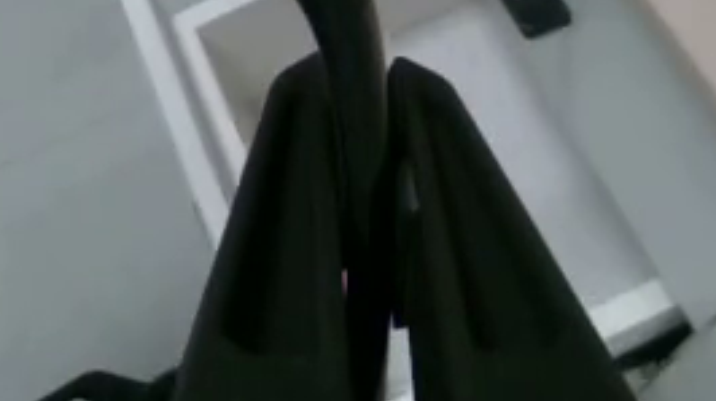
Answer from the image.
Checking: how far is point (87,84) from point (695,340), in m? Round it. 0.95 m
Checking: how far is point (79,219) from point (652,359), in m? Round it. 0.80 m
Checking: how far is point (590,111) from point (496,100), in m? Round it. 0.26 m
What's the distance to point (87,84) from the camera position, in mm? 1222 mm
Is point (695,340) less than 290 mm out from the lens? no
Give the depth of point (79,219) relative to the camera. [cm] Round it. 117 cm
